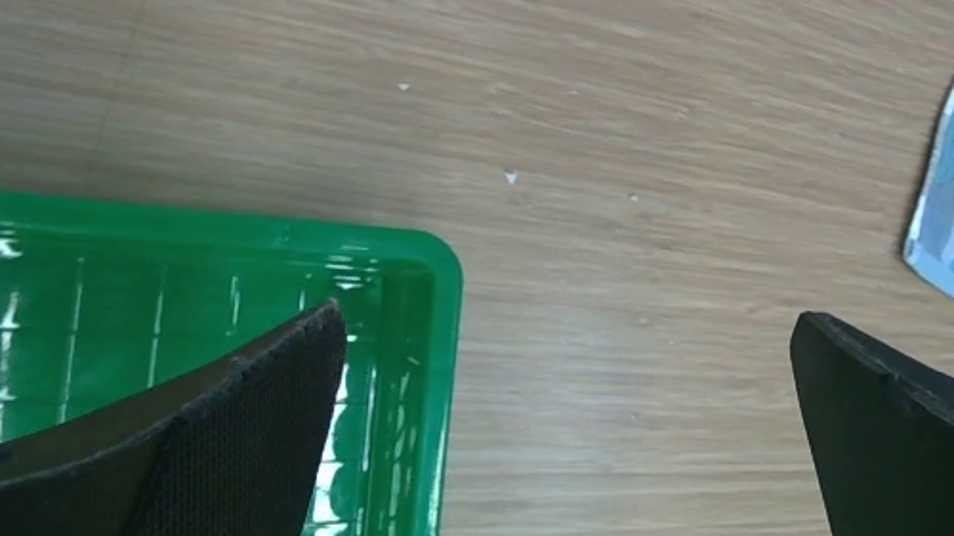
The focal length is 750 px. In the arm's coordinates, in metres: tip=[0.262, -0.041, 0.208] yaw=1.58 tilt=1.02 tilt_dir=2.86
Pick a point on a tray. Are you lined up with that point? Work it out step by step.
Tray: pixel (107, 300)
Going straight down, the gripper lands at: (413, 299)
Offset right in the image ≈ -0.105 m
Offset up in the image ≈ 0.000 m
Image right, in the arm's axes = (cos(yaw), sin(yaw)) = (cos(1.58), sin(1.58)) = (-0.009, 1.000)
Image up, in the arm's axes = (-sin(yaw), cos(yaw)) = (-1.000, -0.009)
Move = offset right × image right + offset up × image up = -0.105 × (-0.009, 1.000) + 0.000 × (-1.000, -0.009) = (0.001, -0.105) m
New position = tip + move = (0.262, -0.041) + (0.001, -0.105) = (0.263, -0.146) m
Length of the move = √(0.001² + (-0.105)²) = 0.105 m
Lined up (within 0.02 m)? 0.105 ≥ 0.02, so no
